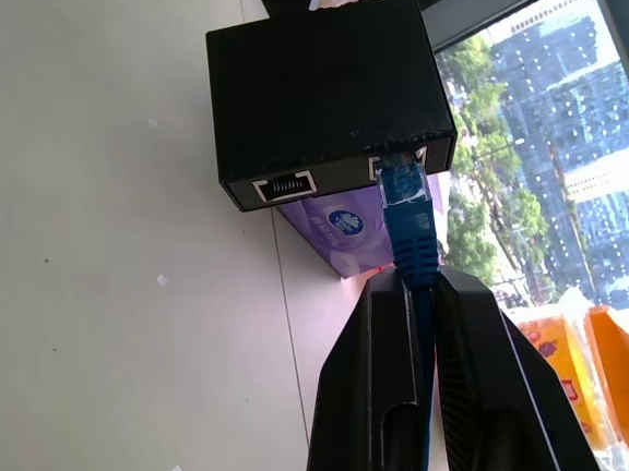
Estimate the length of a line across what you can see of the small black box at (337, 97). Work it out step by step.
Actual span ≈ 5.5 cm
Edges: (214, 123), (439, 77)
Span in the image = √((439 - 214)² + (123 - 77)²) = 230 px
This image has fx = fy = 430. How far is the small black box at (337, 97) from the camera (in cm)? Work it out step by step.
Depth = focal length · actual span / span in the image = 430 · 5.5 / 230 = 10.3 cm
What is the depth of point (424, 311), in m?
0.088
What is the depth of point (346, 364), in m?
0.068
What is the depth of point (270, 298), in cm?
30.3
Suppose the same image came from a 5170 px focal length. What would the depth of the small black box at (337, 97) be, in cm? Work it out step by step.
Depth = focal length · actual span / span in the image = 5170 · 5.5 / 230 = 123.6 cm
